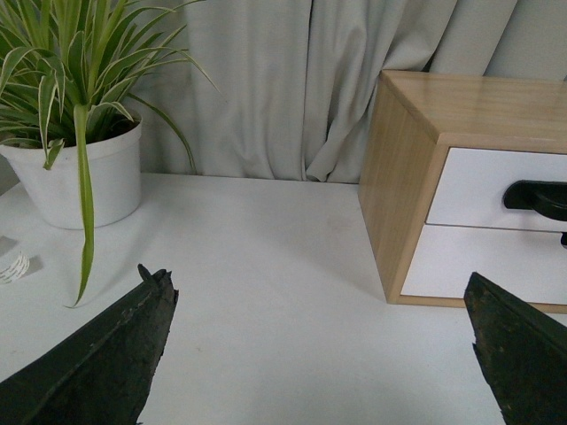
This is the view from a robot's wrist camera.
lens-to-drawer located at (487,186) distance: 31 centimetres
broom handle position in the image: broom handle not visible
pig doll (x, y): pig doll not found
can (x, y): not in the image
